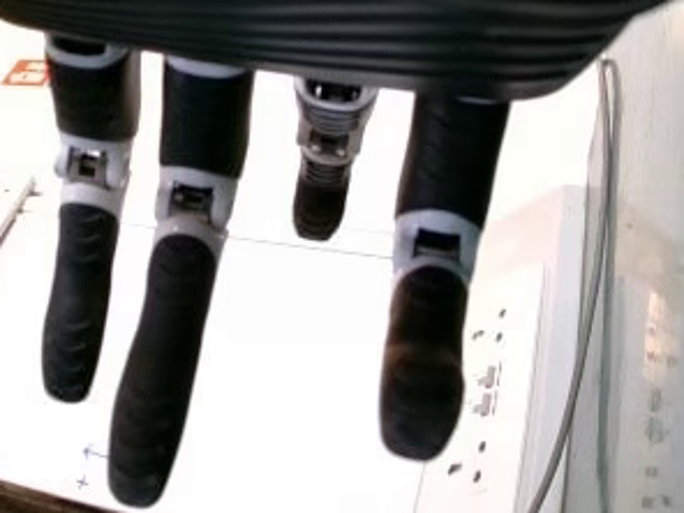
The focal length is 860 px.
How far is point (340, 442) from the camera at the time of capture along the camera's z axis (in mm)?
490

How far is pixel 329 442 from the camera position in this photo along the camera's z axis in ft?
1.611

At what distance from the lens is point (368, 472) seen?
18.69 inches

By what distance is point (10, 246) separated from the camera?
0.586 meters
